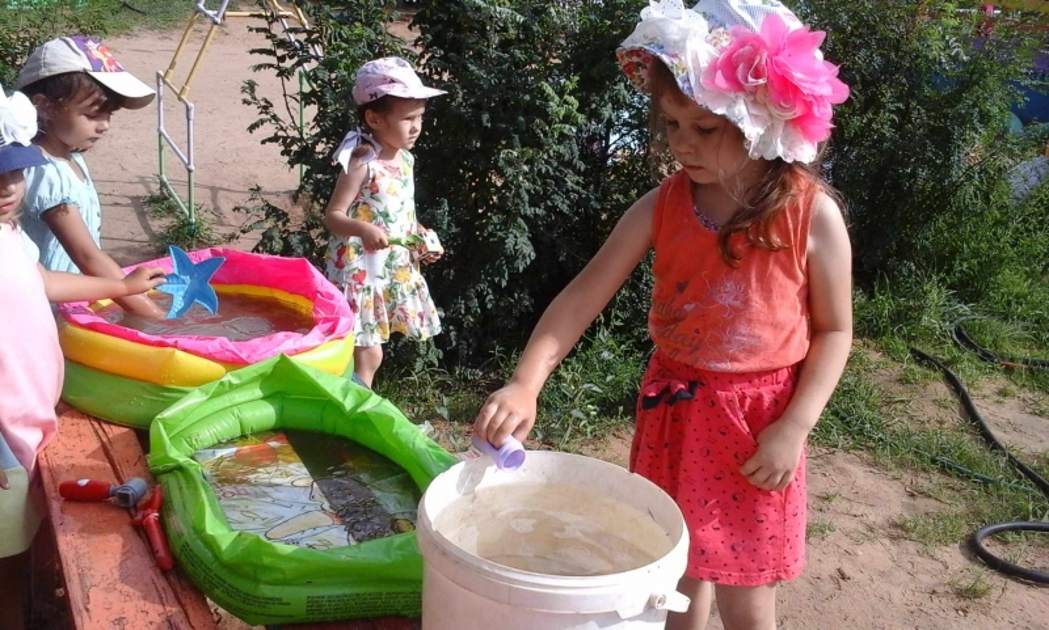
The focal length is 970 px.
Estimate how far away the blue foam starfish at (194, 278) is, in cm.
274.2
